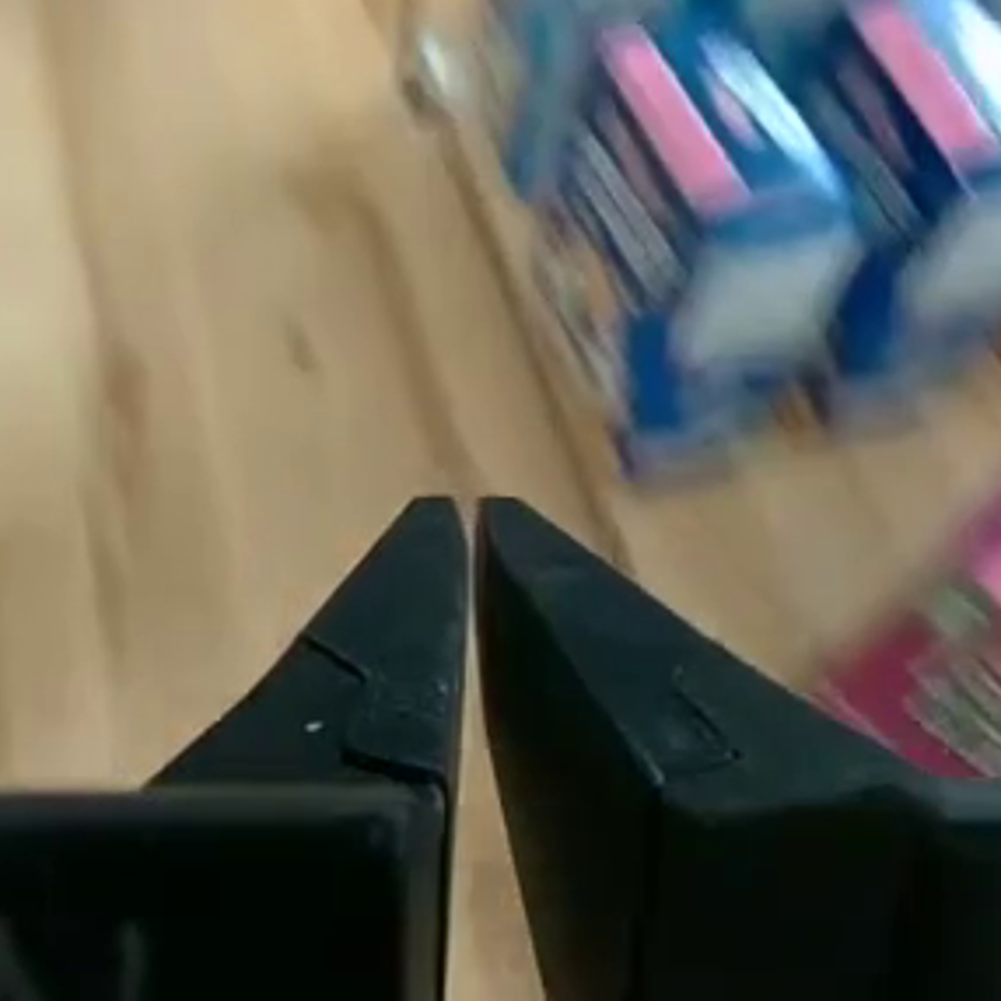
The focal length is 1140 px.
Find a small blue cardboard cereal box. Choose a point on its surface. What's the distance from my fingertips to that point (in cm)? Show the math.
Where the fingertips would meet: at (491, 559), depth ≈ 10.9 cm
Small blue cardboard cereal box: at (694, 246), depth ≈ 25.3 cm
Forward = object depth - fingertip depth = 25.3 - 10.9 = 14.4 cm
Right of the fingertips ≈ 5.9 cm
Down from the fingertips ≈ -4.5 cm
Total distance = √(forward² + right² + down²) = √(14.4² + 5.9² + (-4.5)²) = 16.2 cm
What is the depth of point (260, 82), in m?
0.509
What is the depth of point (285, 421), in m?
0.411
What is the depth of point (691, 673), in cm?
7.0
